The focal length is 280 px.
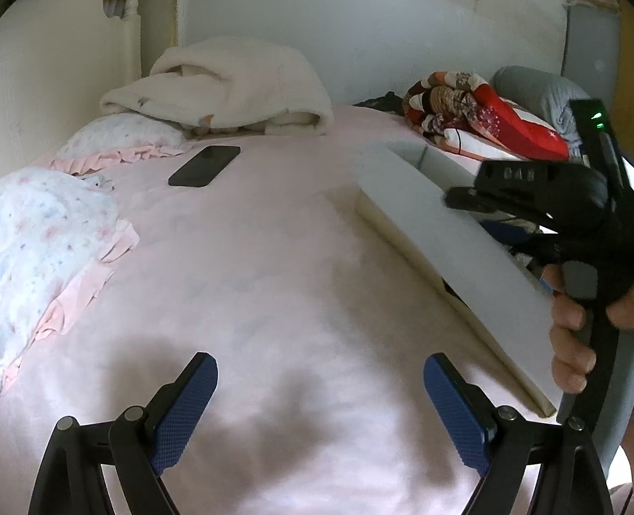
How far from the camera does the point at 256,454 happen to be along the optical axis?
148 mm

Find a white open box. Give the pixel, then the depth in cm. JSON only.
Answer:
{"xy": [438, 232], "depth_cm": 22.4}

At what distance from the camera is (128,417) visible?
0.193ft

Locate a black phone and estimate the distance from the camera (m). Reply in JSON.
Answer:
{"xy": [204, 165], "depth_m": 0.472}

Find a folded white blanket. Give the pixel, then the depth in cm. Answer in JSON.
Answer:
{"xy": [235, 84], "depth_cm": 57.0}

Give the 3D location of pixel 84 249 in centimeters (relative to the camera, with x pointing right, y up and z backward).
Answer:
(-28.2, 1.6, -24.9)

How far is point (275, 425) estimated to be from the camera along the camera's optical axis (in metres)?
0.166

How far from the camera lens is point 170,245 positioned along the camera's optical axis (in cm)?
30.4

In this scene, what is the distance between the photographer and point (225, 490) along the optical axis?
124 millimetres

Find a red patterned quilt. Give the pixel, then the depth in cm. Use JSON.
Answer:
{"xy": [474, 106], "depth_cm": 58.6}

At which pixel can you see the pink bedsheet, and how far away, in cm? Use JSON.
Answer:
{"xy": [280, 281], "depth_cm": 27.0}

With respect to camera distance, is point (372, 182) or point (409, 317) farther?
point (372, 182)

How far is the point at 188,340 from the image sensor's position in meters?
0.212

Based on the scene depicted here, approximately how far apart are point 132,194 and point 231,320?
351 mm

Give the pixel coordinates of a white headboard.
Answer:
(370, 25)

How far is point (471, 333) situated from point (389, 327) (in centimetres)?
8.5

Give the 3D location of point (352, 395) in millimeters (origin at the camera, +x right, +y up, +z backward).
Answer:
(27, -102, -186)

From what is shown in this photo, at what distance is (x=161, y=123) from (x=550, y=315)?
76.4 centimetres

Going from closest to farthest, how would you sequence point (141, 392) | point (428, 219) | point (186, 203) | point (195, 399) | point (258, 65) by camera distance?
point (195, 399) → point (141, 392) → point (428, 219) → point (186, 203) → point (258, 65)

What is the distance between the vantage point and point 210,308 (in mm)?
240

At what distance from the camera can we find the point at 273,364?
203 millimetres

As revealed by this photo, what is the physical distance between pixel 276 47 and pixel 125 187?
0.583 meters
